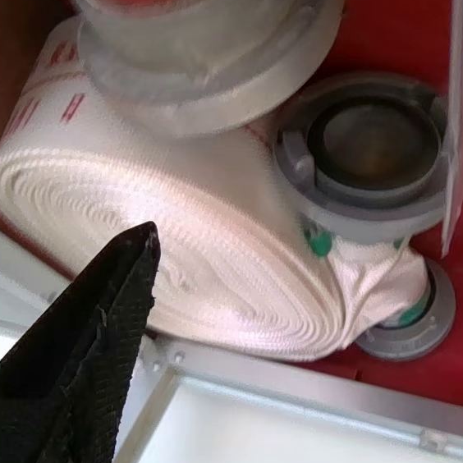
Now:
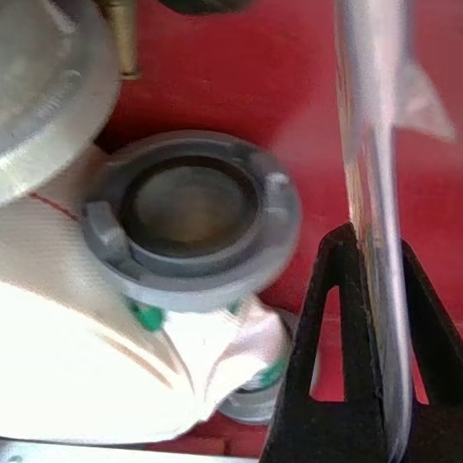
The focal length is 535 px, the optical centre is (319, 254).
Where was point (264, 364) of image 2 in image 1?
[405, 304]
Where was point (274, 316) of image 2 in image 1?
[420, 260]
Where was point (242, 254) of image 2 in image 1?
[417, 193]
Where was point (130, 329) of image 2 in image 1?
[302, 252]
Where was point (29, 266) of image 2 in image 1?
[232, 183]
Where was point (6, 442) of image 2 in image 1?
[173, 340]
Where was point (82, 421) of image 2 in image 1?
[239, 330]
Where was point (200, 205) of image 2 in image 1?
[379, 144]
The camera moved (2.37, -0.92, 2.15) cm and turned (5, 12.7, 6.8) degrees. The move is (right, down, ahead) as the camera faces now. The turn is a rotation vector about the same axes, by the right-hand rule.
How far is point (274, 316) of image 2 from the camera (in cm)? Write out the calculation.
In image 1: (420, 260)
Lens distortion: small
With the camera's turn undone = (420, 260) rotated by (-5, -12.7, -6.8) degrees = (303, 302)
Shift in x = 303 − 274 = 29 px
Pixels from centre = 303 − 319 = -16 px
Depth = (focal length × move right − pixels from centre × move ahead) ÷ shift = (535 × 2.37 − (-16) × 2.15) ÷ 29 = (1267.95 − (-34.4)) ÷ 29 = 1302.35 ÷ 29 = 44.9 cm
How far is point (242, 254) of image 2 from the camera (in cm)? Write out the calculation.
In image 1: (417, 193)
Lens distortion: small
With the camera's turn undone = (417, 193) rotated by (-5, -12.7, -6.8) degrees = (292, 237)
Shift in x = 292 − 242 = 50 px
Pixels from centre = 292 − 319 = -27 px
Depth = (focal length × move right − pixels from centre × move ahead) ÷ shift = (535 × 2.37 − (-27) × 2.15) ÷ 50 = (1267.95 − (-58.05)) ÷ 50 = 1326 ÷ 50 = 26.5 cm
